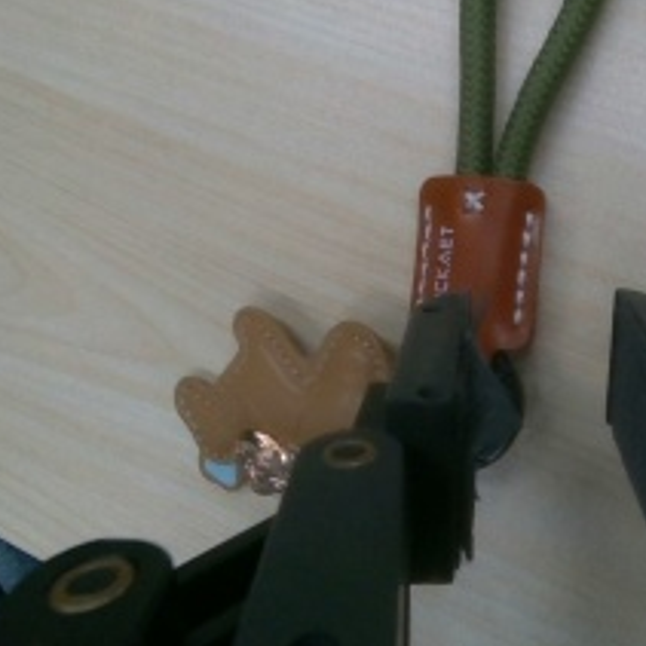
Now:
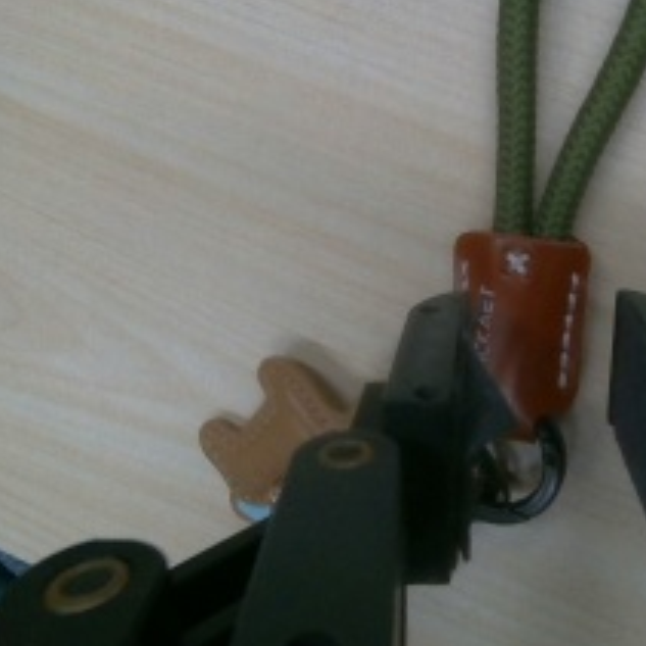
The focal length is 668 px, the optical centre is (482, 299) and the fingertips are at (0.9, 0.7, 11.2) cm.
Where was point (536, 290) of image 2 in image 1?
[493, 227]
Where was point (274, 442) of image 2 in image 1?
[242, 393]
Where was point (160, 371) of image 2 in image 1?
[143, 331]
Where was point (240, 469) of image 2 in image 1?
[210, 426]
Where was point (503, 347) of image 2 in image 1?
[460, 281]
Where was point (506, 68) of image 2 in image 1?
[467, 29]
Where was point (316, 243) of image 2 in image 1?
[294, 201]
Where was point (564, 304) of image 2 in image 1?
[519, 242]
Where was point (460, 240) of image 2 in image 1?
[425, 186]
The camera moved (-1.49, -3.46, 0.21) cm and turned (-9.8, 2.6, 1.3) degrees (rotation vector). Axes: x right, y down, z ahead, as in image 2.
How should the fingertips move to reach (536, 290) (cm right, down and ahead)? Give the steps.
Match in image 1: (493, 227)
Lens distortion: small
With the camera's turn undone = (493, 227) rotated by (9.8, -2.6, -1.3) degrees = (459, 108)
Shift in y = 108 − 290 = -182 px
Pixels from centre = 108 − 299 = -191 px
Depth = (focal length × move down − pixels from centre × move ahead) ÷ shift = (668 × (-3.46) − (-191) × 0.21) ÷ (-182) = (-2311.28 − (-40.11)) ÷ (-182) = -2271.17 ÷ (-182) = 12.5 cm
Right of the camera = (x − centre x) × depth ÷ focal length = (536 − 482) × 12.5 ÷ 668 = 1.0 cm
Down from the camera = (y − centre y) × depth ÷ focal length = (290 − 299) × 12.5 ÷ 668 = -0.2 cm
Offset = (right, down, depth) − fingertips = (1.0, -0.2, 12.5) − (0.9, 0.7, 11.2) = (0.1, -0.9, 1.3) cm
Is that point where the fingertips would close? maybe
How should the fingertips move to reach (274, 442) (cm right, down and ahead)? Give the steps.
Match in image 1: (242, 393)
Lens distortion: small
With the camera's turn undone = (242, 393) rotated by (9.8, -2.6, -1.3) degrees = (211, 285)
Shift in y = 285 − 442 = -157 px
Pixels from centre = 285 − 299 = -14 px
Depth = (focal length × move down − pixels from centre × move ahead) ÷ shift = (668 × (-3.46) − (-14) × 0.21) ÷ (-157) = (-2311.28 − (-2.94)) ÷ (-157) = -2308.34 ÷ (-157) = 14.7 cm
Right of the camera = (x − centre x) × depth ÷ focal length = (274 − 482) × 14.7 ÷ 668 = -4.6 cm
Down from the camera = (y − centre y) × depth ÷ focal length = (442 − 299) × 14.7 ÷ 668 = 3.1 cm
Offset = (right, down, depth) − fingertips = (-4.6, 3.1, 14.7) − (0.9, 0.7, 11.2) = (-5.5, 2.4, 3.5) cm
Is that point where the fingertips would close? no
